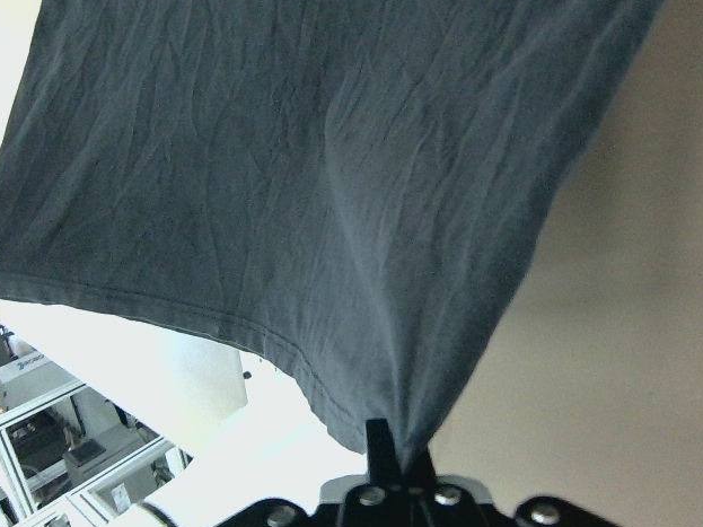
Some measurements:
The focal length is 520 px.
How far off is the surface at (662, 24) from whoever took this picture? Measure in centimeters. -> About 20.8 cm.
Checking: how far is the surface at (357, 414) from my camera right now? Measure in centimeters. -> About 19.9 cm.
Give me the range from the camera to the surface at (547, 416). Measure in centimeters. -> About 28.4 cm.
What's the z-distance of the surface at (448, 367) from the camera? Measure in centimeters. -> About 18.3 cm.
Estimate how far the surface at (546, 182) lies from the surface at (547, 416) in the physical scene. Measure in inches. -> About 5.5 in.
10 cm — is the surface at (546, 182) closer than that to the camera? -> No.
